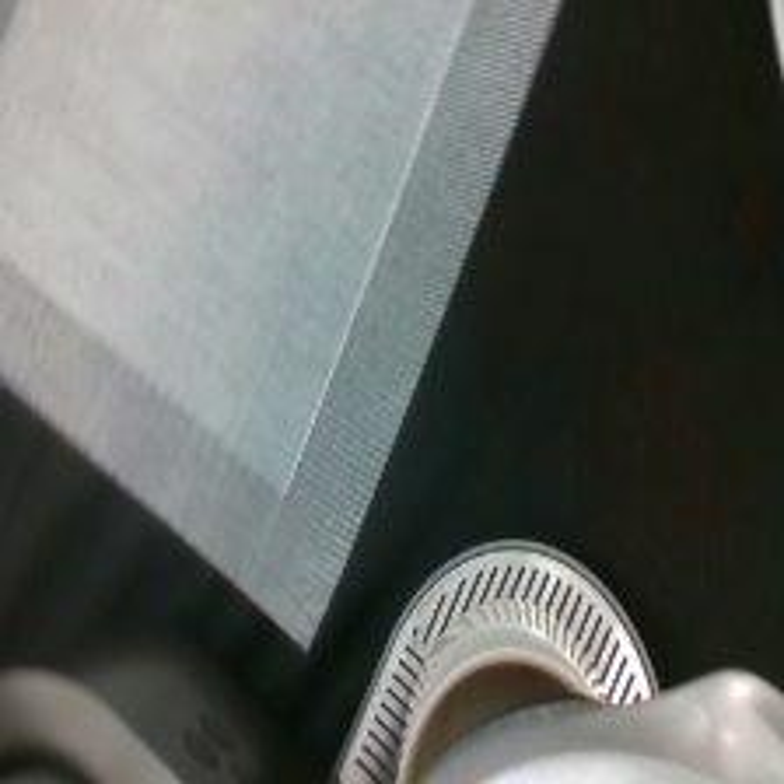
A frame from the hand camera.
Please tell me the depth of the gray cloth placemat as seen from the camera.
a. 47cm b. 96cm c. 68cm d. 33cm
a
